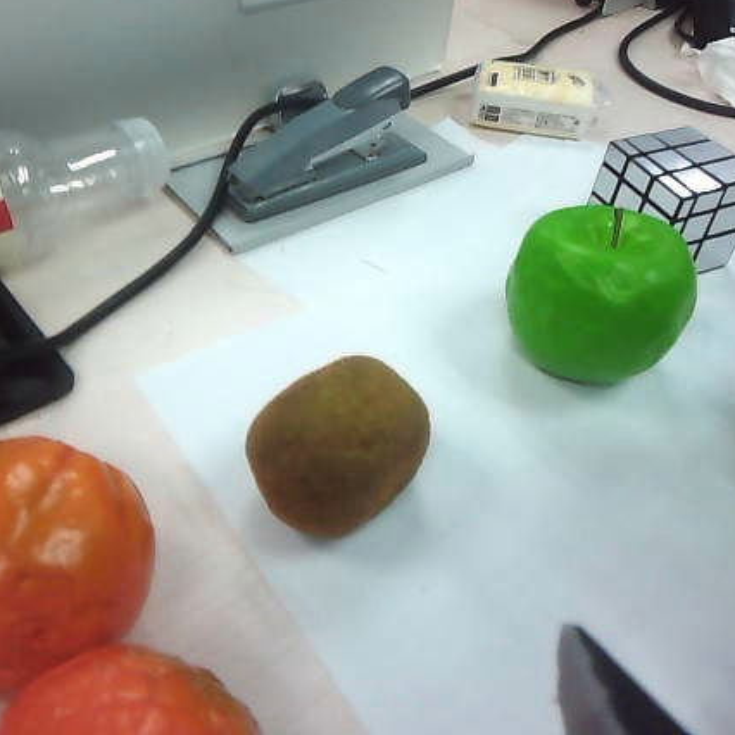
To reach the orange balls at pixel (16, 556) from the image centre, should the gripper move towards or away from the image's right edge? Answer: Away from
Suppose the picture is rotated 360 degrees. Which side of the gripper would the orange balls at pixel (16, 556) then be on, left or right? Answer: Left
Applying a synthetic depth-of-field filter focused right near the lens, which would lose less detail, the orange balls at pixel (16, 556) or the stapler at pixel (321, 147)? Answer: The orange balls
